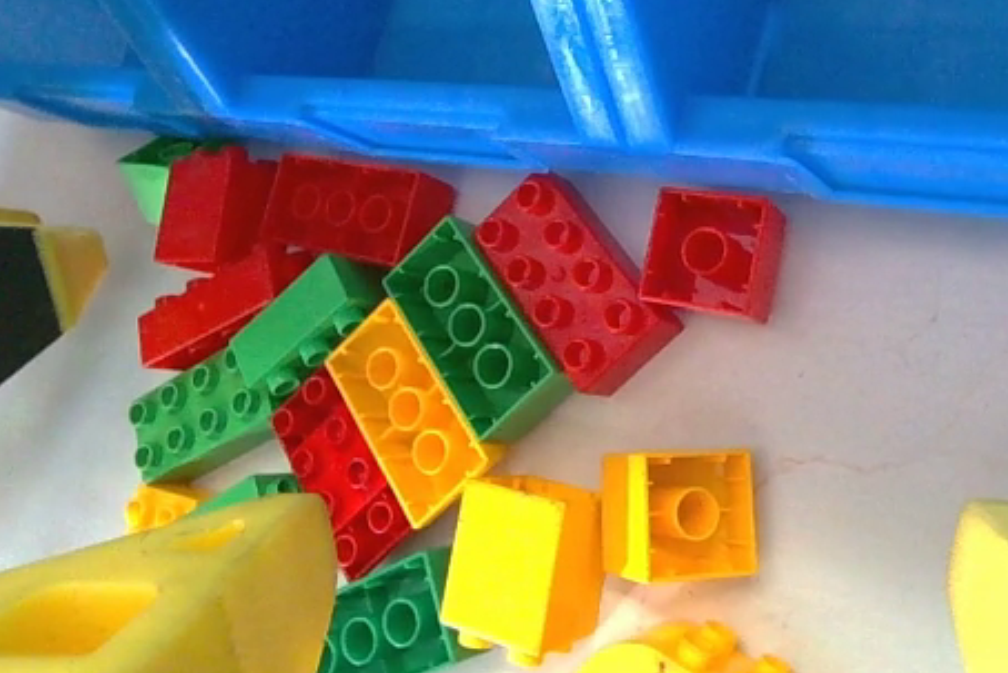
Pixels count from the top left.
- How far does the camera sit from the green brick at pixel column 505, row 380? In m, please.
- About 0.25 meters.
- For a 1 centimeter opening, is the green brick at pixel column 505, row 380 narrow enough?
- No.
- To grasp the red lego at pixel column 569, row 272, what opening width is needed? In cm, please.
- About 3 centimeters.
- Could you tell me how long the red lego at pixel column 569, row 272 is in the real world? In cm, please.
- About 7 centimeters.
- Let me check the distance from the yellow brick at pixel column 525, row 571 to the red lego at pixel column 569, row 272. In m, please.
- About 0.08 meters.
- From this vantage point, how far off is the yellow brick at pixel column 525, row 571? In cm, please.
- About 23 centimeters.
